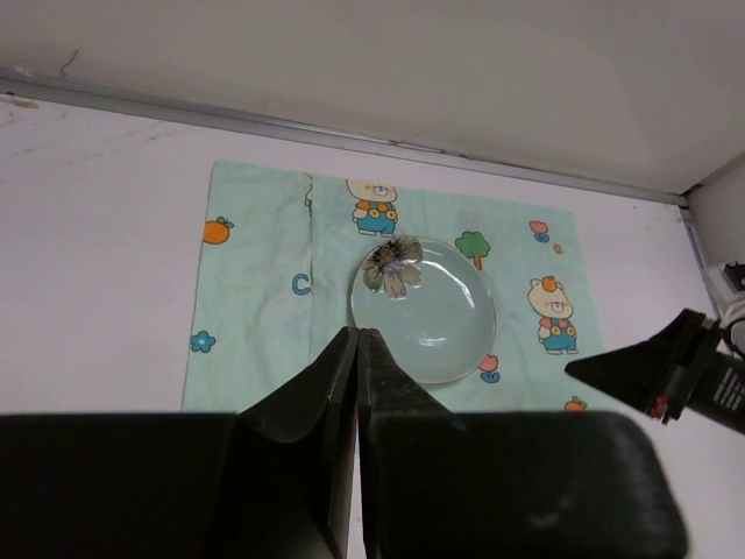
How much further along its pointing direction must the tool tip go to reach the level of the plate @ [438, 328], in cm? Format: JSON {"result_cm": 24.6}
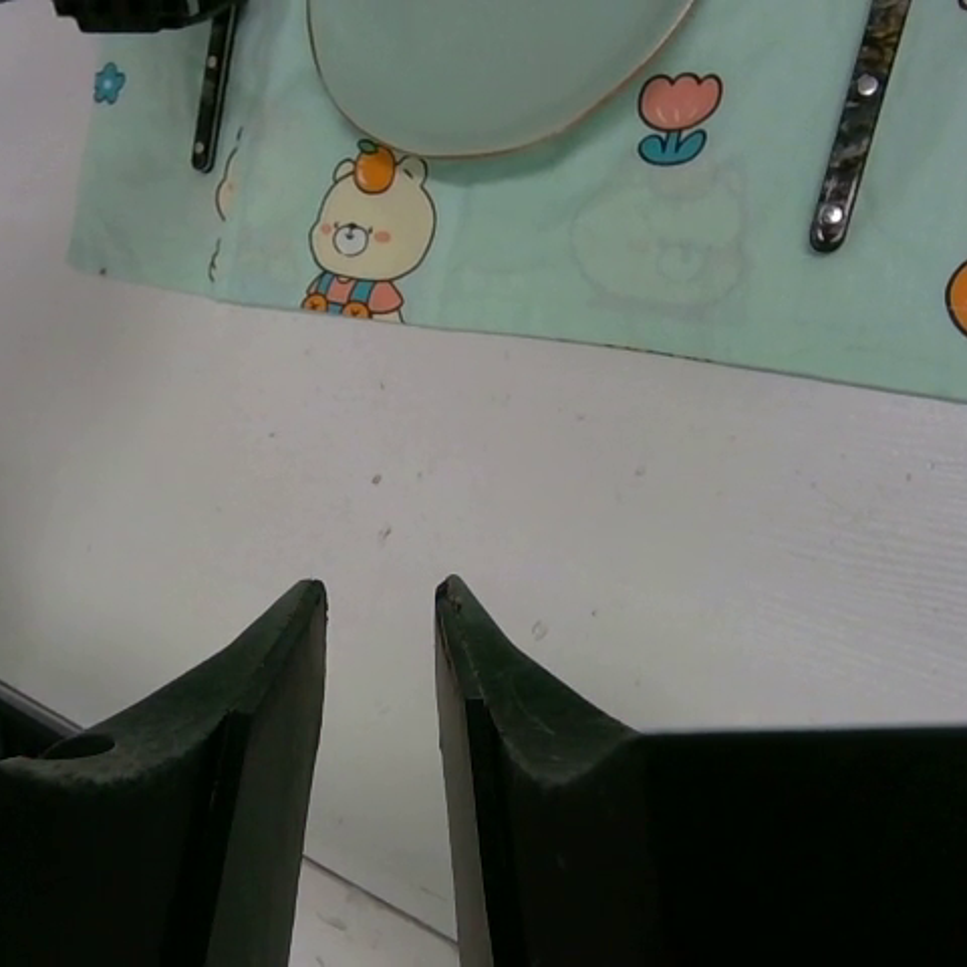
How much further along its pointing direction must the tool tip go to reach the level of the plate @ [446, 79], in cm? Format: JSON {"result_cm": 30.0}
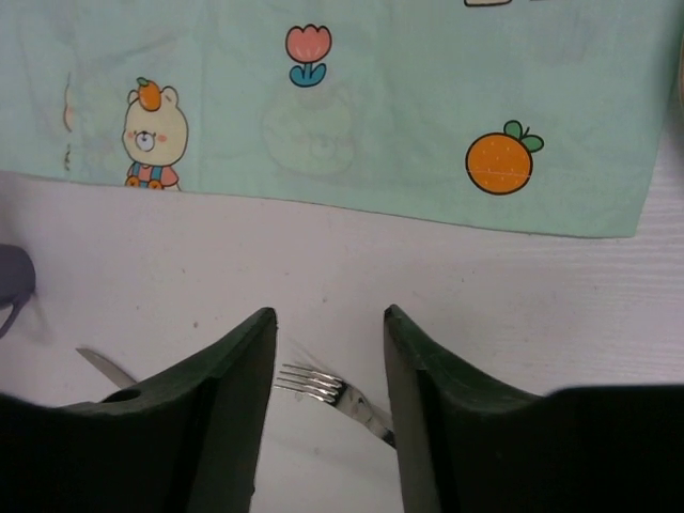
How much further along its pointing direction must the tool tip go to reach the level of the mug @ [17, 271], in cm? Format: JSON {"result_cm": 18.3}
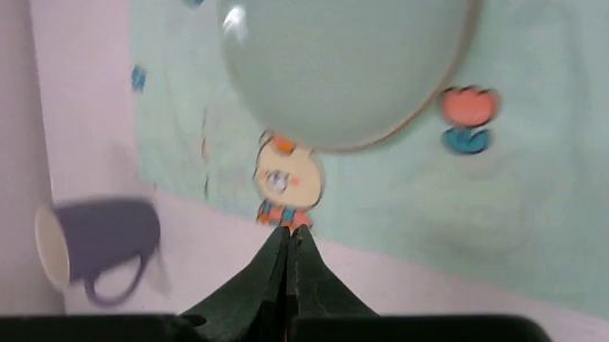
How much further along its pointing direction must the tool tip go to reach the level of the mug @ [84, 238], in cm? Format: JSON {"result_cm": 14.6}
